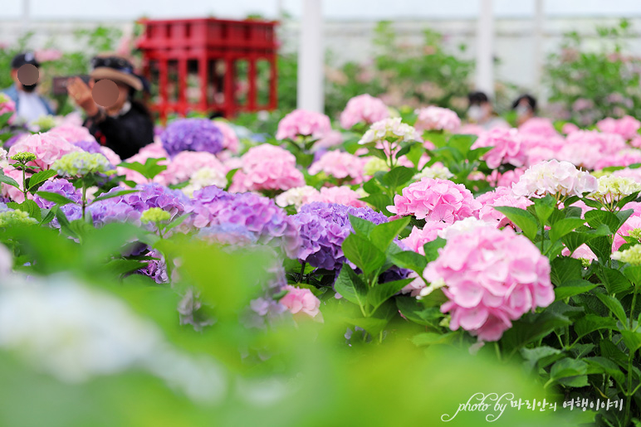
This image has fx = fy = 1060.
Measured point to point, the pink hydrangea flower at pixel (491,280) and the green hydrangea bud at pixel (80,164) are 0.9 m apart.
The z-distance from the camera to the purple hydrangea flower at pixel (246,216) is 1.8 m.
Measured from the camera, the pink hydrangea flower at pixel (491,280) is 1.6 m away.
The green hydrangea bud at pixel (80,164) lies at roughly 2.0 m from the camera.
